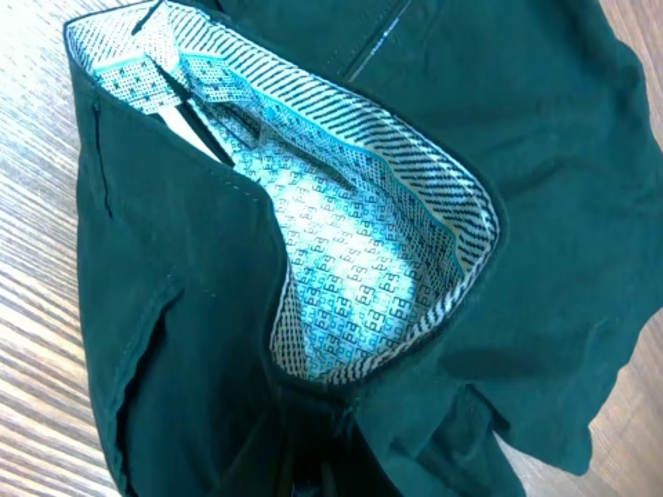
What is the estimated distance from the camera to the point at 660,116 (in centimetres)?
40.6

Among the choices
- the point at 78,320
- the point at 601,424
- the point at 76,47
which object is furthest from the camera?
the point at 601,424

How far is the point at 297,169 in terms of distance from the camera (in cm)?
21.6

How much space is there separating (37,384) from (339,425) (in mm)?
192

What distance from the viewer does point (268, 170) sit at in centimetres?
21.5

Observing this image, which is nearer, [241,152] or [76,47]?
[76,47]

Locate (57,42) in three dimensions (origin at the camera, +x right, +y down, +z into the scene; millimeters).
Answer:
(-116, -87, 183)

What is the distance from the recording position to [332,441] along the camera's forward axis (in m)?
0.07

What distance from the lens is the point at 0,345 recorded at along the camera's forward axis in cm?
19.2

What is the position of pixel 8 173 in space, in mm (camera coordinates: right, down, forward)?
(-136, -32, 182)

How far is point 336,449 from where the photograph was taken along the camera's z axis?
0.07 metres

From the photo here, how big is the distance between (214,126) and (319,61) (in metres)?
0.07

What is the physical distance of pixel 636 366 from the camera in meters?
0.47

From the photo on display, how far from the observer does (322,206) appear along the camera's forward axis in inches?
8.47

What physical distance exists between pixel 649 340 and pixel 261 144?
46.9 cm

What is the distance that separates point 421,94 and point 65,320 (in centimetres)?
23.4

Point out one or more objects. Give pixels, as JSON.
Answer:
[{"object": "shorts", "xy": [532, 207]}]
